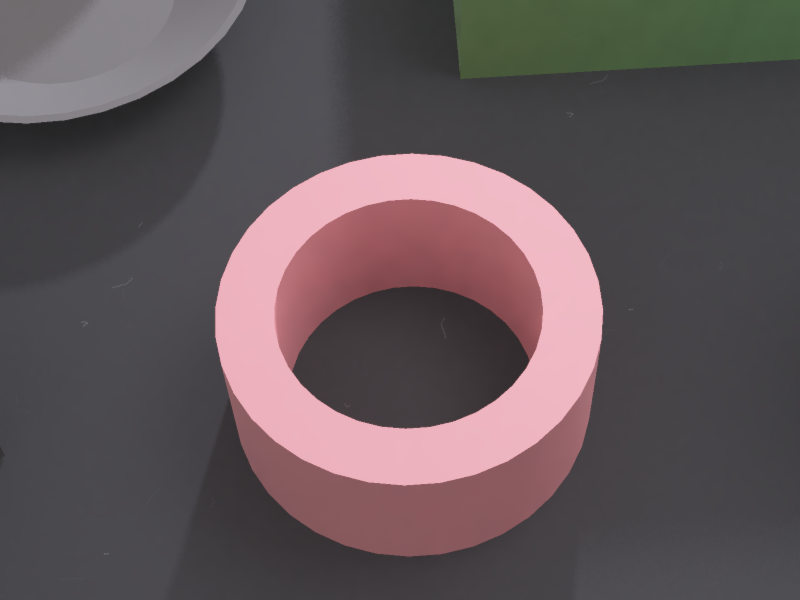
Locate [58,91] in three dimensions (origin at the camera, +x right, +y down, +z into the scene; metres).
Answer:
(-0.117, -0.072, 0.547)

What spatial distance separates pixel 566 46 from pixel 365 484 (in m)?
0.193

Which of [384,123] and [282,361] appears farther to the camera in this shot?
[384,123]

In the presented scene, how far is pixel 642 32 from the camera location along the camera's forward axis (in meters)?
0.540

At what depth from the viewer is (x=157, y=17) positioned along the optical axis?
569 mm

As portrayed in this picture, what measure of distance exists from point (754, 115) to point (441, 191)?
0.134m

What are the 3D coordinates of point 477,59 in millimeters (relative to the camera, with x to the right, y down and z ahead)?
(27, -83, 547)

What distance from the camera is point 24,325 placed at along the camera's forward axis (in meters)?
0.507

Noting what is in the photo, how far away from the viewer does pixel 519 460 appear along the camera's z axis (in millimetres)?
428

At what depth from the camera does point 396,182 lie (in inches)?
18.63

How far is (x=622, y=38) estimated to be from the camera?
0.542 metres

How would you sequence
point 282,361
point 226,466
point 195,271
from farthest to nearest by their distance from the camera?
point 195,271 → point 226,466 → point 282,361

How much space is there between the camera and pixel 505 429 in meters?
0.429

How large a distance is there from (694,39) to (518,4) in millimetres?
65

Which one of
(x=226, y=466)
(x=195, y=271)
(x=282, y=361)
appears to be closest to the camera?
(x=282, y=361)

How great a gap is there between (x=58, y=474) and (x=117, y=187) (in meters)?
0.106

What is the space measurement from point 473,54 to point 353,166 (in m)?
0.090

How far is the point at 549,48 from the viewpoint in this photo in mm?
544

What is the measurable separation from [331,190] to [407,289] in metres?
0.053

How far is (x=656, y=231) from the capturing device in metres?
0.519

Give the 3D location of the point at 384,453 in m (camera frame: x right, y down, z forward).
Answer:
(-0.004, 0.041, 0.426)

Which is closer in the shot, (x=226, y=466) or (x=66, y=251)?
(x=226, y=466)
